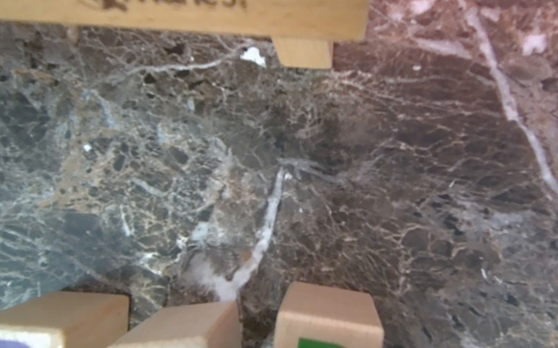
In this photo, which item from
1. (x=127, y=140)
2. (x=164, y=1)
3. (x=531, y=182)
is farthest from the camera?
(x=127, y=140)

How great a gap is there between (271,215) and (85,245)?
71 millimetres

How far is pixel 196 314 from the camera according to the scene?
0.346 feet

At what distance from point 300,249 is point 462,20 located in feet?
0.319

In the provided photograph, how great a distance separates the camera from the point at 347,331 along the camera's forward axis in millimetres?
82

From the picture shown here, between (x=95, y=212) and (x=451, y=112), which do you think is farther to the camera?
(x=95, y=212)

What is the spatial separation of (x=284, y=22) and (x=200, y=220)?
3.00 inches

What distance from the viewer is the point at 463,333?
10.1 centimetres

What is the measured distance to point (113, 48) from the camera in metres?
0.127

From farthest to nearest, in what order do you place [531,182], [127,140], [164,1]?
[127,140]
[531,182]
[164,1]

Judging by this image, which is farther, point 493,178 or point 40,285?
point 40,285

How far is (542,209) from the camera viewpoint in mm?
98

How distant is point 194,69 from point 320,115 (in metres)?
0.049

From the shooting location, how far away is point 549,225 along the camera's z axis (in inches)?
3.83

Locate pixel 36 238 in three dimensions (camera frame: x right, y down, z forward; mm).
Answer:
(-90, 23, 129)

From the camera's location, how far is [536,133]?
0.326ft

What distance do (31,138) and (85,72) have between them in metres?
0.031

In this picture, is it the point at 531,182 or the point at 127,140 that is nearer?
the point at 531,182

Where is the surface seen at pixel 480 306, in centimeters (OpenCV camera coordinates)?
(7.2, 4.4, 10.0)

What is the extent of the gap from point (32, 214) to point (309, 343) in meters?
0.114

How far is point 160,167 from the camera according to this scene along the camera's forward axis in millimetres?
122

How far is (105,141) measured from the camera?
0.126 metres

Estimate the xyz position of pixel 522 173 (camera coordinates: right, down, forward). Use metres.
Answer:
(0.087, 0.000, 0.100)
